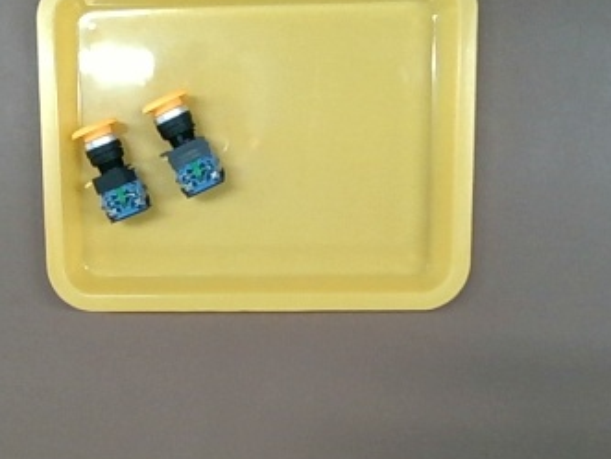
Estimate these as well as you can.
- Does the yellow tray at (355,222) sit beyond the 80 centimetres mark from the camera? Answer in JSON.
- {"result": false}
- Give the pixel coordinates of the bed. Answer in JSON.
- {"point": null}
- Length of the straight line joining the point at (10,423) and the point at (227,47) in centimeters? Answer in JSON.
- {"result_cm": 37}
